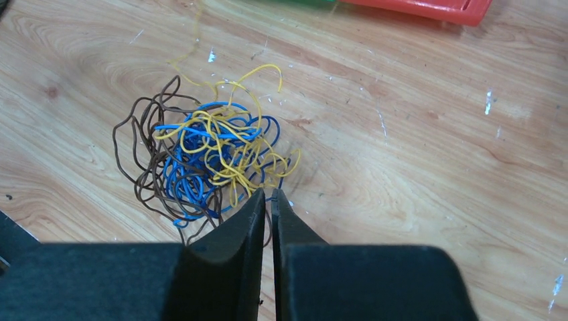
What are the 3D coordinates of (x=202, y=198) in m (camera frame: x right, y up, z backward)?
(-0.059, -0.030, -0.215)

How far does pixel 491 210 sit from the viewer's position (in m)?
0.213

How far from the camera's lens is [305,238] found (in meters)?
0.084

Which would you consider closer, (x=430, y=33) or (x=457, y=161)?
(x=457, y=161)

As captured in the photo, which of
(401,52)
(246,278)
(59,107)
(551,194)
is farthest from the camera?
(59,107)

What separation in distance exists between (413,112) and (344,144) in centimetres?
6.5

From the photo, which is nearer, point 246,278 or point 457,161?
point 246,278

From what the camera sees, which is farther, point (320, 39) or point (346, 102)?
point (320, 39)

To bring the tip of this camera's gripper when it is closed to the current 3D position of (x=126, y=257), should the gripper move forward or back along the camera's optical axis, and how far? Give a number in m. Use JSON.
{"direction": "back", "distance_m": 0.116}

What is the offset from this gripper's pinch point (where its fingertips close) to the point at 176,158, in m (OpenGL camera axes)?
(-0.068, 0.020, -0.054)

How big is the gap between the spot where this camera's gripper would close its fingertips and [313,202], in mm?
89

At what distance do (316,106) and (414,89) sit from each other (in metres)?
0.086

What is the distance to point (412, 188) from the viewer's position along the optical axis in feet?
0.738

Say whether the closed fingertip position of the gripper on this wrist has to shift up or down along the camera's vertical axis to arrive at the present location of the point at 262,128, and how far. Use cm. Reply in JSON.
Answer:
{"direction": "up", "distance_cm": 4.6}

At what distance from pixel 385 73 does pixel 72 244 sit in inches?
10.54

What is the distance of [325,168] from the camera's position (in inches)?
9.38

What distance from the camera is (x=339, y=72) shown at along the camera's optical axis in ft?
0.867

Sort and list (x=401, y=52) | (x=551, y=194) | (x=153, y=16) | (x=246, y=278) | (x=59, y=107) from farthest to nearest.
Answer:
(x=153, y=16)
(x=59, y=107)
(x=401, y=52)
(x=551, y=194)
(x=246, y=278)

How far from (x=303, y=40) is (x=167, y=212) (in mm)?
203

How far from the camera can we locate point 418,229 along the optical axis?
21.5cm

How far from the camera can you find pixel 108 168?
26.3 cm

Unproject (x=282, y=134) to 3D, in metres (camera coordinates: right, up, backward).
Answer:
(0.001, 0.022, -0.252)

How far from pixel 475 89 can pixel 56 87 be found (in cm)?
40.7

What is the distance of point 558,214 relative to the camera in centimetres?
20.7

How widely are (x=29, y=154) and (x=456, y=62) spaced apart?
0.411 metres

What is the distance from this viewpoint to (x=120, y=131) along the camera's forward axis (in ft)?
0.899

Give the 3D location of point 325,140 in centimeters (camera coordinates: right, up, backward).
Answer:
(3.8, 1.6, -24.6)
